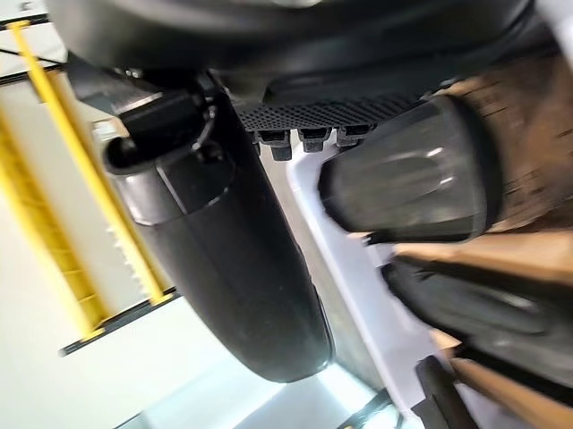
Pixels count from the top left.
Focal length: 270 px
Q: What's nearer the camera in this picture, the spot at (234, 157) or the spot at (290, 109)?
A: spot at (234, 157)
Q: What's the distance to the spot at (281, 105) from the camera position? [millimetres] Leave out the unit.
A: 71
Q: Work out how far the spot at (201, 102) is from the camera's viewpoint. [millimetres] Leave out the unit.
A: 56
